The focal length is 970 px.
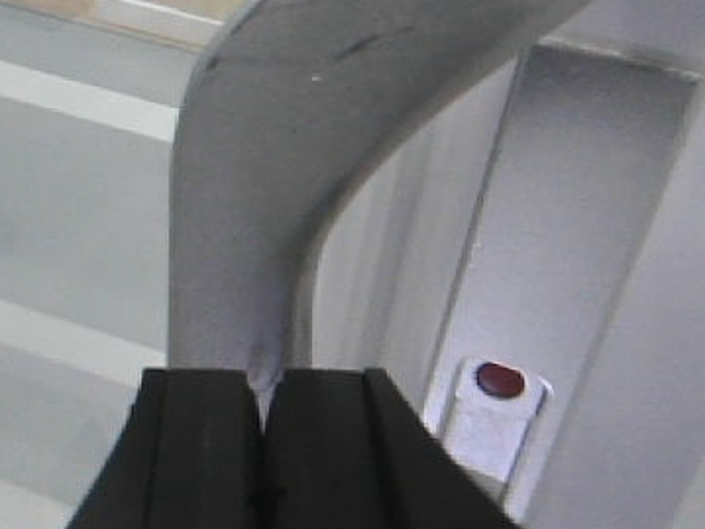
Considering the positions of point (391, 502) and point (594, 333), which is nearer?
point (391, 502)

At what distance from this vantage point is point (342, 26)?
120 mm

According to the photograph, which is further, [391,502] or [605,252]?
[605,252]

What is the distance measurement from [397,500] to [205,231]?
0.209ft

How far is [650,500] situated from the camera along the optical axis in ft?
0.819

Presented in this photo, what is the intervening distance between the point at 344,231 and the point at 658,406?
8.7cm

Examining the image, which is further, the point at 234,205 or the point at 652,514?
the point at 652,514

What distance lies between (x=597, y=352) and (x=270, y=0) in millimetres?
143

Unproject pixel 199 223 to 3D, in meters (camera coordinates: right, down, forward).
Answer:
(-0.022, -0.006, 0.140)

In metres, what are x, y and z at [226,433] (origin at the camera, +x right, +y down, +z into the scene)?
(-0.012, 0.017, 0.097)

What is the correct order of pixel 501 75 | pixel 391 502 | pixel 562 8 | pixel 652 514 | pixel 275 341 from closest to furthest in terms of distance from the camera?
pixel 391 502, pixel 562 8, pixel 275 341, pixel 501 75, pixel 652 514

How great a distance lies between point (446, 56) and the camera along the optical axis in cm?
12.1

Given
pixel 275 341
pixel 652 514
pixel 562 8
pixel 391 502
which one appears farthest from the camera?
pixel 652 514

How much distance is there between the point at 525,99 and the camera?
216 millimetres

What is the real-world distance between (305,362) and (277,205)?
0.026 metres

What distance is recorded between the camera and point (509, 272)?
241 millimetres

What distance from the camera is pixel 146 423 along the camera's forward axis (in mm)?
99

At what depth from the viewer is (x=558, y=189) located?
22.6 centimetres

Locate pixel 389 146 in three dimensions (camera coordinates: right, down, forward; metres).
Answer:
(0.005, -0.016, 0.129)

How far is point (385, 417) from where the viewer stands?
0.333 feet

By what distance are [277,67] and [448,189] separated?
0.121 meters

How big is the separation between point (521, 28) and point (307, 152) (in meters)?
0.032

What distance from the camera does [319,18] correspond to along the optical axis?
12.1 centimetres
